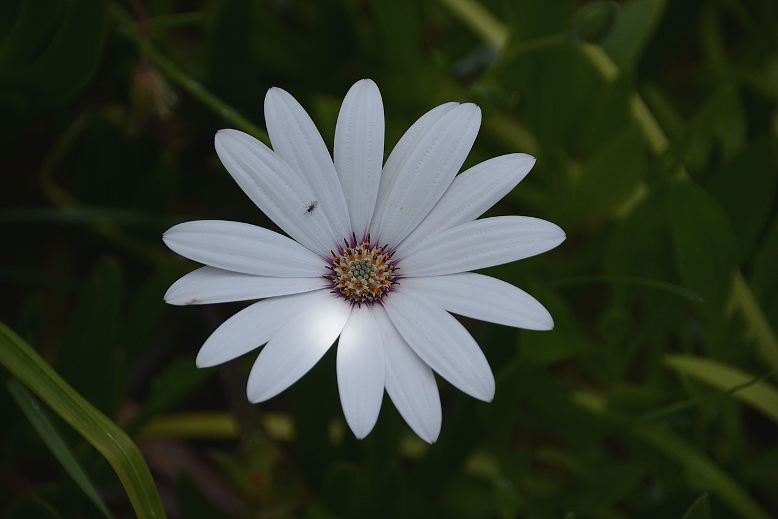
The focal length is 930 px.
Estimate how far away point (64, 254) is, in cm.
24.9
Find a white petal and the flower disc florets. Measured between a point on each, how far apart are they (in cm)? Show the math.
White petal: pixel (480, 246), depth ≈ 15.3 cm
Flower disc florets: pixel (361, 271), depth ≈ 16.7 cm
Offset in the image plane ≈ 2.0 cm
Depth offset = 16.7 − 15.3 = 1.4 cm
Straight-line distance = √(offset in the image plane² + depth offset²) = √(2.0² + 1.4²) = 2.4 cm
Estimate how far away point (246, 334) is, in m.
0.14
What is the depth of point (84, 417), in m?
0.16
